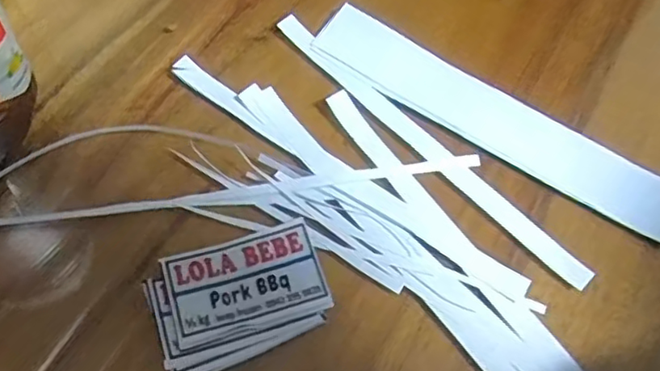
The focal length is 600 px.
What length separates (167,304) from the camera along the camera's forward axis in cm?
26.7

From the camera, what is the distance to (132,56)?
33.7 cm

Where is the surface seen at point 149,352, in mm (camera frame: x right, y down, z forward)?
(-82, 76, 268)

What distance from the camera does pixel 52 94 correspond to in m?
0.322

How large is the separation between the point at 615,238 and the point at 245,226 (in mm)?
191

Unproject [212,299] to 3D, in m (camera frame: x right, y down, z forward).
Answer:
(-0.054, 0.052, 0.272)

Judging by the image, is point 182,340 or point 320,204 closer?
point 182,340

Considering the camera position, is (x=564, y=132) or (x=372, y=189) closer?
(x=372, y=189)

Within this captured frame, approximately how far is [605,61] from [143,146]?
273 mm

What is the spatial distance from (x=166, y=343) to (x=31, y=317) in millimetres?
67

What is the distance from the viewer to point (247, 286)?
27.8 centimetres

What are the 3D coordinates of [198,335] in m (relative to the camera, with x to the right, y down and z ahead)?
(-0.059, 0.067, 0.263)

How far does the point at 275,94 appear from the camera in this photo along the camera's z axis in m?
0.328

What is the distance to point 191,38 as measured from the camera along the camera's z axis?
34.6 centimetres

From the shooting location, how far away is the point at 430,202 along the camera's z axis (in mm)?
314

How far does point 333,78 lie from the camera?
0.344 m

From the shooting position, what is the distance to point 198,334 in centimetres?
26.3

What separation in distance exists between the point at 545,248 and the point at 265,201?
0.470 ft

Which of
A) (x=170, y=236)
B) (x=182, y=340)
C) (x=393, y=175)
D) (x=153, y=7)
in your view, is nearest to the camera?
(x=182, y=340)

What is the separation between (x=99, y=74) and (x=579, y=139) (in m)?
0.272

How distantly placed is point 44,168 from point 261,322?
0.459ft

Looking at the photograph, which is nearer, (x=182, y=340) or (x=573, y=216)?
(x=182, y=340)

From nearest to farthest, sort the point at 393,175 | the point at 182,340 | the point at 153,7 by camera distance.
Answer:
the point at 182,340 < the point at 393,175 < the point at 153,7
